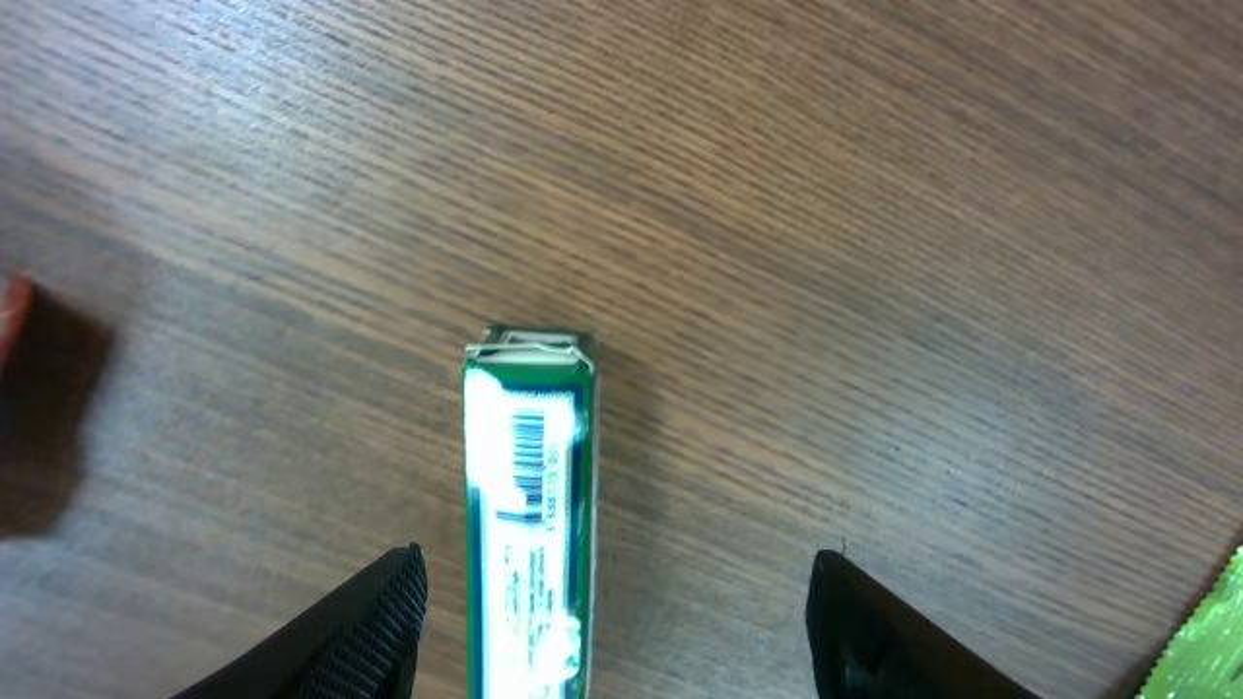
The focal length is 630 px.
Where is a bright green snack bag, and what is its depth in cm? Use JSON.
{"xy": [1197, 672], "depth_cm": 17.6}
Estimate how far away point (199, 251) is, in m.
0.14
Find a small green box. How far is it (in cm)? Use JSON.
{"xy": [529, 371], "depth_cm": 11.5}
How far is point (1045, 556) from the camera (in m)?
0.17
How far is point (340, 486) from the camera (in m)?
0.15
